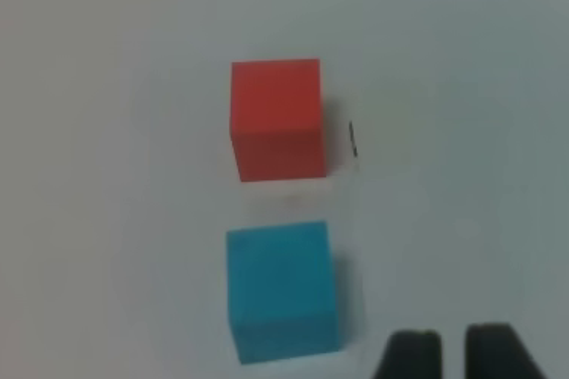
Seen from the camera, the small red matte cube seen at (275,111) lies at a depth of 39.3 cm.
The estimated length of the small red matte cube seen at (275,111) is 5.3 cm.
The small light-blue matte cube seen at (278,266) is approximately 4.0 cm in width.
